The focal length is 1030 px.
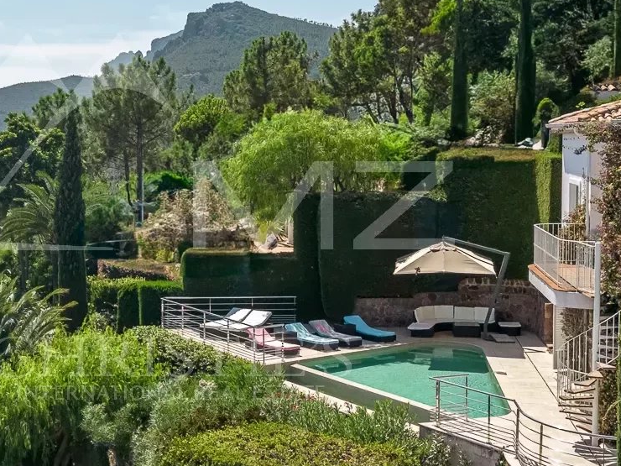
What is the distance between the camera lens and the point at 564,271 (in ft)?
60.2

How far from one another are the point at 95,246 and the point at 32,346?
39.5 feet

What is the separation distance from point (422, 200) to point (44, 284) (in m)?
11.0

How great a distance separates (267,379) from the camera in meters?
16.6

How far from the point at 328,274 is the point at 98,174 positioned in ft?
91.5

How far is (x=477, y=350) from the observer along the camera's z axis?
22468 mm

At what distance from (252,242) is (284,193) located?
5.50 ft

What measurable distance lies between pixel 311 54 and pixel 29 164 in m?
21.9

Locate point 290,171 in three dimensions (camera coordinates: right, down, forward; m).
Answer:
(-0.61, -1.76, 29.66)

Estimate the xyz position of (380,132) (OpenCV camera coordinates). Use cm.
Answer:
(206, -307, 3189)

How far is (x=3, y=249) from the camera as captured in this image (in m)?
35.3

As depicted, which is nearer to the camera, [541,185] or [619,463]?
[619,463]

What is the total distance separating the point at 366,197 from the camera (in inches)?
1040

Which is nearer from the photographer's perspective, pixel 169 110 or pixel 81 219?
pixel 81 219

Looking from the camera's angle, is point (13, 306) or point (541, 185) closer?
point (13, 306)

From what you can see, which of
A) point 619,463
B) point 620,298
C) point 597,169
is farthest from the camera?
point 597,169

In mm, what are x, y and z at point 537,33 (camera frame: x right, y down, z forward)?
(8386, -7514, 40123)

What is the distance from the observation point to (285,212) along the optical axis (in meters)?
29.6

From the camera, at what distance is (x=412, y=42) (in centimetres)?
4909

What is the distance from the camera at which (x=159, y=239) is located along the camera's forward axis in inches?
1222

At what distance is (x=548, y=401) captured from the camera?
701 inches

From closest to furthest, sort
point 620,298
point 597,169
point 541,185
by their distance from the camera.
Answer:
point 620,298 → point 597,169 → point 541,185

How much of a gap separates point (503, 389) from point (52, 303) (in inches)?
532
